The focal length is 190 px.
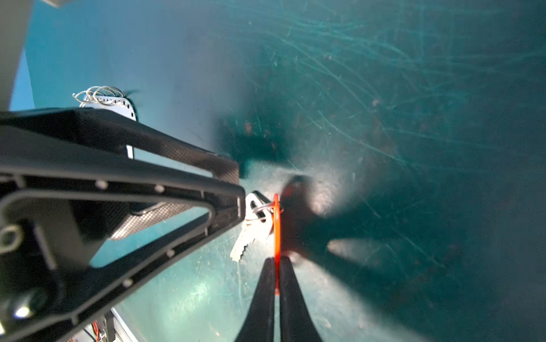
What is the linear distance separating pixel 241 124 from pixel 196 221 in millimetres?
58

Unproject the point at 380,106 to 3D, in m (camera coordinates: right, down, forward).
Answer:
(0.042, -0.018, 0.076)

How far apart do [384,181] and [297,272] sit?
0.07m

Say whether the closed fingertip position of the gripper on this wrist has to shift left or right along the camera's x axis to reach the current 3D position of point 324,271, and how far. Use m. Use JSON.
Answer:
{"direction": "right", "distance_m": 0.026}

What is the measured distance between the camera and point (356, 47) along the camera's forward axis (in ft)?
0.26

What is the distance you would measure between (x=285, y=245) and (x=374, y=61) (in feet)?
0.31

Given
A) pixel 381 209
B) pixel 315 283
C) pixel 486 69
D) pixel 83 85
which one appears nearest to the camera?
pixel 486 69

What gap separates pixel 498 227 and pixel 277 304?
10.7cm

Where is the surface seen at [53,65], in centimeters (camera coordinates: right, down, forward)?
(-37.9, -14.2, 32.6)

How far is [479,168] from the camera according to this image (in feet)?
0.21

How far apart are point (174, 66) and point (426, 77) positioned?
15.4cm

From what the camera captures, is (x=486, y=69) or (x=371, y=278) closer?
(x=486, y=69)

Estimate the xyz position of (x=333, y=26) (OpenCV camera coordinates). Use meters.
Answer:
(0.025, -0.052, 0.082)

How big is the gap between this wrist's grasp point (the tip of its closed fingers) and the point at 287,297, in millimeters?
27

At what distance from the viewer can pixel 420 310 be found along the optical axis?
7.7 cm

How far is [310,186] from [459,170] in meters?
0.06

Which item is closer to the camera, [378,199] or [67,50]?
[378,199]

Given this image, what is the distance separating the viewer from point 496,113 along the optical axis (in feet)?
0.20

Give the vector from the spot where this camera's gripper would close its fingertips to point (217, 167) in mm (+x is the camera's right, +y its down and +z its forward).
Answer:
(-29, -45, 8)

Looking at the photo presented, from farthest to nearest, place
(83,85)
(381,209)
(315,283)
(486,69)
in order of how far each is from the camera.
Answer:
(83,85) → (315,283) → (381,209) → (486,69)

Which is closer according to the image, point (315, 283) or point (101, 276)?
point (101, 276)

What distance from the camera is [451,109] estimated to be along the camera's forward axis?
65 mm

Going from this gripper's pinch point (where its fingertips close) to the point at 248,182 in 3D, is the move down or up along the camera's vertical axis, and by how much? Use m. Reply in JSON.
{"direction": "up", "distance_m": 0.035}

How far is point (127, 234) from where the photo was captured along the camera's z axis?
0.10m

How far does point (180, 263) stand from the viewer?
176mm

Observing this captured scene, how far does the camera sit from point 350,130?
8.3 cm

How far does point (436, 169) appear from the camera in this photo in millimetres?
69
